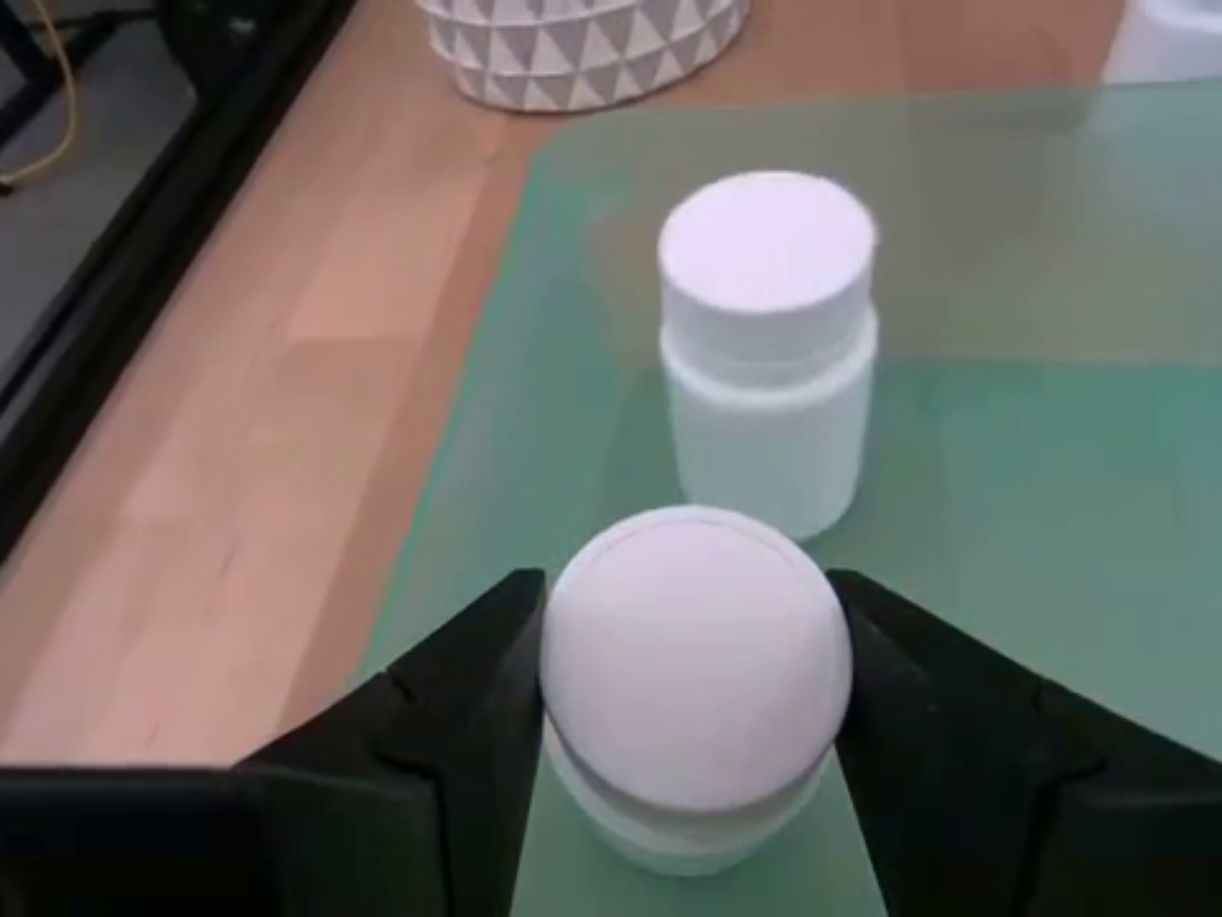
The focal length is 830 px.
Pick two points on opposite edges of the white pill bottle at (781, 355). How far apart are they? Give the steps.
Physical size: about 3.8 cm
Edge pixels: (660, 355), (874, 355)
Size in pixels = 874 - 660 = 214 px
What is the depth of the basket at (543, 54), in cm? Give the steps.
Physical size: about 9.9 cm
Edge pixels: (439, 56), (714, 56)
Size in pixels = 714 - 439 = 275 px
Distance = focal length * physical size / size in pixels = 830 * 9.9 / 275 = 29.9 cm
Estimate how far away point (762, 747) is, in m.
0.088
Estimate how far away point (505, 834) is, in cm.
8.2
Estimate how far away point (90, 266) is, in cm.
26.9
